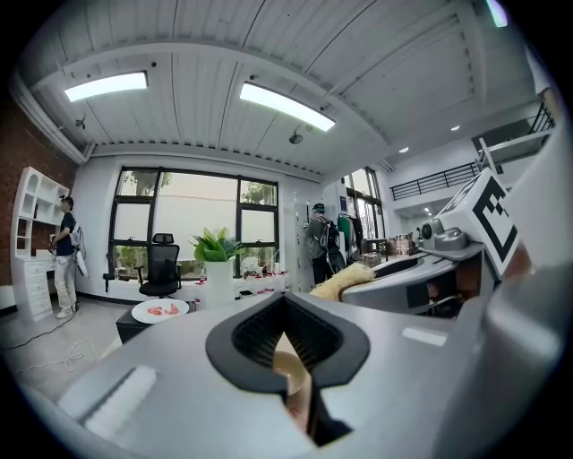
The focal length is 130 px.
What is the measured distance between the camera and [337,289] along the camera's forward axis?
116 millimetres

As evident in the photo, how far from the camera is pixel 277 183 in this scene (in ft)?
11.034

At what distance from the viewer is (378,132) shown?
5.705 feet

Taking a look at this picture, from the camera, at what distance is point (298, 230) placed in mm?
2585

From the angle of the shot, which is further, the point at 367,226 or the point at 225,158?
the point at 367,226

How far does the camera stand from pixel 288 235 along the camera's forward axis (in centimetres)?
273.5

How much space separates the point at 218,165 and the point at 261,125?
1177mm

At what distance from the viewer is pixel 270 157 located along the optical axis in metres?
2.819

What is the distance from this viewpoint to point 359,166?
266.0cm

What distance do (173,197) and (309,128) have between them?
2.869 meters

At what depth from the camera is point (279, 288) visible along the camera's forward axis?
244.4 centimetres

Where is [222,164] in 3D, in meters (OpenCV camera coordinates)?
(-1.224, -1.268, 2.496)

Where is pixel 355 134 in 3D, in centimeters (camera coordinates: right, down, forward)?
(136.8, -169.7, 203.8)

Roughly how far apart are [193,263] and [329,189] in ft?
13.056

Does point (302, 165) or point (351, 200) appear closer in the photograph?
point (302, 165)

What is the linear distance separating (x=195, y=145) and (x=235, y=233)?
1.953 metres

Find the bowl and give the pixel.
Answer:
[288,367]

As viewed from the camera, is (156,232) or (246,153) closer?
(156,232)
